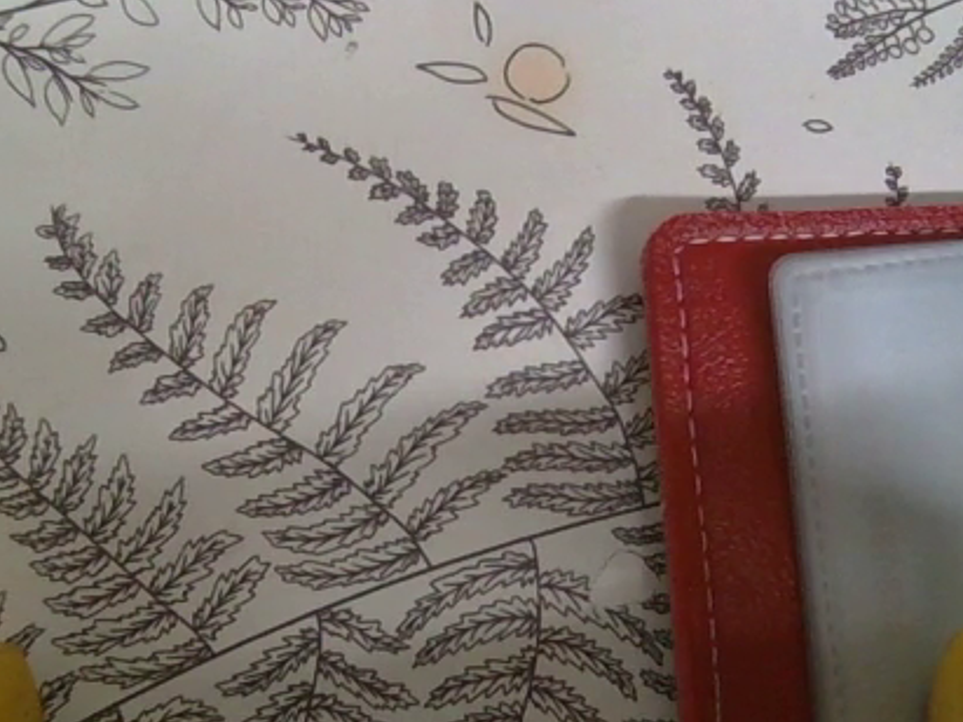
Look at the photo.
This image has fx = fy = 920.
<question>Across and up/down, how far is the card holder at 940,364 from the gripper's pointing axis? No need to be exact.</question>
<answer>Move the gripper 5 centimeters to the right and 3 centimeters up.</answer>
